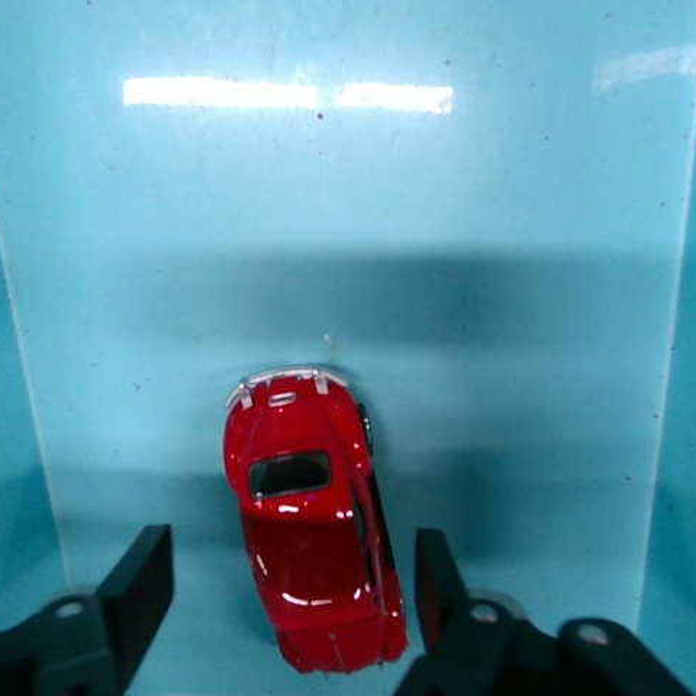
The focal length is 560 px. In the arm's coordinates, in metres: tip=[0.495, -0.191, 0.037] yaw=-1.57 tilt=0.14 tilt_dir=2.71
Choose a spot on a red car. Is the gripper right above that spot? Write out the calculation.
Red car: pixel (296, 434)
Spot straight below the gripper: (297, 551)
Gap right in the image ≈ 0.000 m
Gap up in the image ≈ 0.034 m
Image right, in the arm's axes = (cos(yaw), sin(yaw)) = (cos(-1.57), sin(-1.57)) = (0.001, -1.000)
Image up, in the arm's axes = (-sin(yaw), cos(yaw)) = (1.000, 0.001)
Move = gap right · image right + gap up · image up = 0.000 · (0.001, -1.000) + 0.034 · (1.000, 0.001) = (0.034, 0.000) m
New position = tip + move = (0.495, -0.191) + (0.034, 0.000) = (0.529, -0.191) m
Distance to move = √(0.034² + 0.000²) = 0.034 m
Lined up (within 0.02 m)? 0.034 ≥ 0.02, so no
